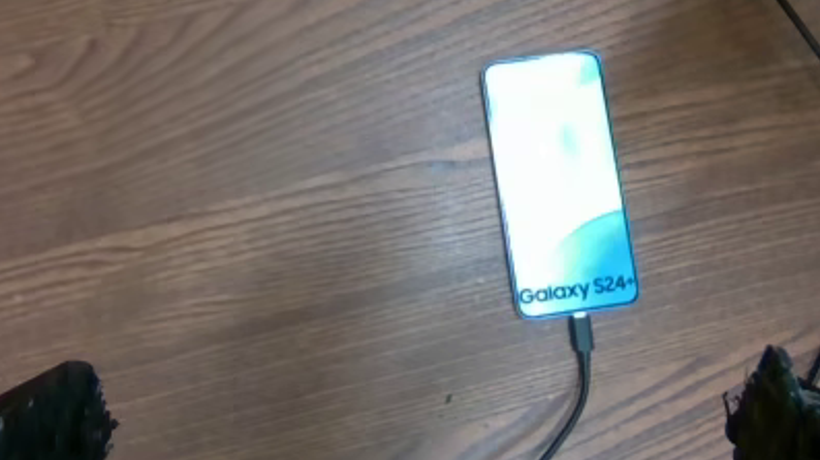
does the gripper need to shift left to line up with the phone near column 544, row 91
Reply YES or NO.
NO
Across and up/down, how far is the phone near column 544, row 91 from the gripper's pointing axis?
right: 3 in, down: 3 in
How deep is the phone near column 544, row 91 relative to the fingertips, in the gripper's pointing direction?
13 in
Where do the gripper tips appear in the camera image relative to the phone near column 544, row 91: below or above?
below
